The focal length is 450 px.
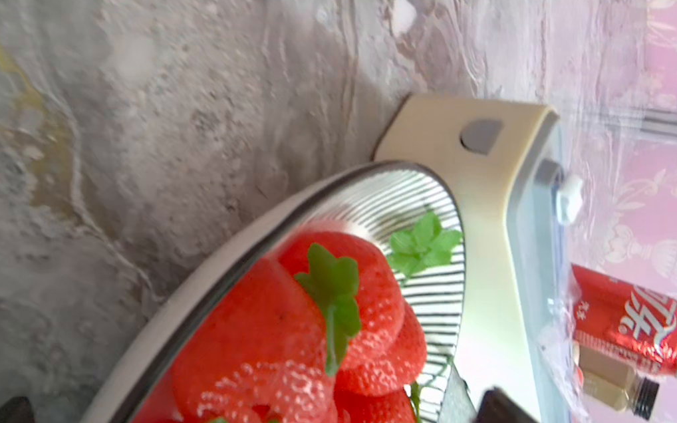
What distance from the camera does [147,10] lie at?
102 mm

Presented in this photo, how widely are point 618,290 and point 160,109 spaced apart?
18.24 inches

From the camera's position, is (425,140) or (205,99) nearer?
(205,99)

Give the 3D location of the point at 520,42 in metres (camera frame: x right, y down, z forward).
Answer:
(0.116, -0.105, 0.310)

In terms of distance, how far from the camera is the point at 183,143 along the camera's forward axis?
122 millimetres

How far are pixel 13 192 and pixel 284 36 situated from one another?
0.09m

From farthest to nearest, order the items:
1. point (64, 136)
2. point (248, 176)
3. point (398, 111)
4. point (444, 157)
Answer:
point (398, 111) → point (444, 157) → point (248, 176) → point (64, 136)

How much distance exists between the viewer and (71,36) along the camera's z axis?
8.9 cm

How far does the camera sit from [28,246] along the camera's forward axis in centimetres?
9.5

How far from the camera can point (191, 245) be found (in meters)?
0.13

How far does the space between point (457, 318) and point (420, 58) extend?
0.11 m

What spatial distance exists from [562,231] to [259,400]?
165mm

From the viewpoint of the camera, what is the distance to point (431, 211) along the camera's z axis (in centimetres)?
17.8

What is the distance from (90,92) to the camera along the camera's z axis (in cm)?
9.6

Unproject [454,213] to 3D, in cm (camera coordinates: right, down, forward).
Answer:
(4.2, 0.0, 18.3)

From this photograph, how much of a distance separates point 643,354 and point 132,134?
1.542ft

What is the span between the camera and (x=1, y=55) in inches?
3.13

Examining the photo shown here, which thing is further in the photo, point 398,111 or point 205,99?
point 398,111

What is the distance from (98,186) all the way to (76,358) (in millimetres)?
45

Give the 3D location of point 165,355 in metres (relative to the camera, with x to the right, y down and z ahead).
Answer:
(-0.034, 0.026, 0.085)

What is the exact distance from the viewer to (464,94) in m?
0.26

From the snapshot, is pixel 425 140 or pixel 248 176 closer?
pixel 248 176

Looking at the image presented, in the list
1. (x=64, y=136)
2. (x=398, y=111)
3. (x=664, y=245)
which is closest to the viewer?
(x=64, y=136)
